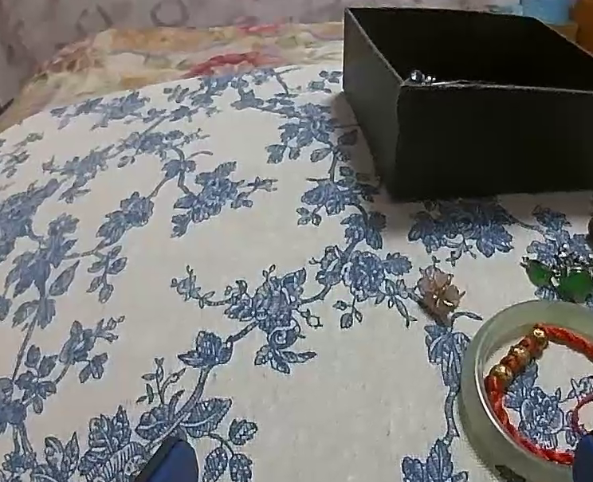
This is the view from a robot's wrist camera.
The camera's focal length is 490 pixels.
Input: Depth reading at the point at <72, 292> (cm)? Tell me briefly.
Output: From where the picture was taken, the point at <72, 292> is about 18.5 cm away.
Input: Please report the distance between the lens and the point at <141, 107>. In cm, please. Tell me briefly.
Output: The distance between the lens and the point at <141, 107> is 31.0 cm.
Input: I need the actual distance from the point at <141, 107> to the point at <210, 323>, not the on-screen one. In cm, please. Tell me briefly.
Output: The distance from the point at <141, 107> to the point at <210, 323> is 19.9 cm.
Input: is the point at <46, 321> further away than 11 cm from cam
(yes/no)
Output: yes
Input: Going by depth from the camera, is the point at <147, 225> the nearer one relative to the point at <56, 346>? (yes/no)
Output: no
